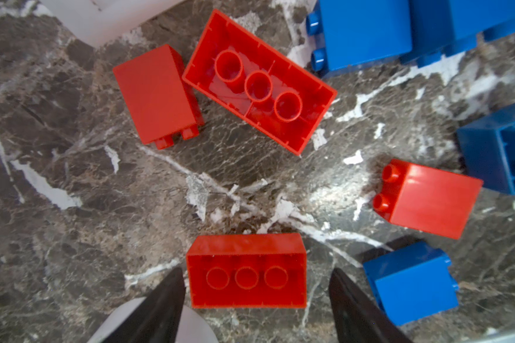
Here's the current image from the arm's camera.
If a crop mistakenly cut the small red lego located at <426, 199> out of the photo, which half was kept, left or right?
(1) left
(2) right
1
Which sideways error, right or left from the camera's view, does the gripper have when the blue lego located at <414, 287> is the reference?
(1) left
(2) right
1
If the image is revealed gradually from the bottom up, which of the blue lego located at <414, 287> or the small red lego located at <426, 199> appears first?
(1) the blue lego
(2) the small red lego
1
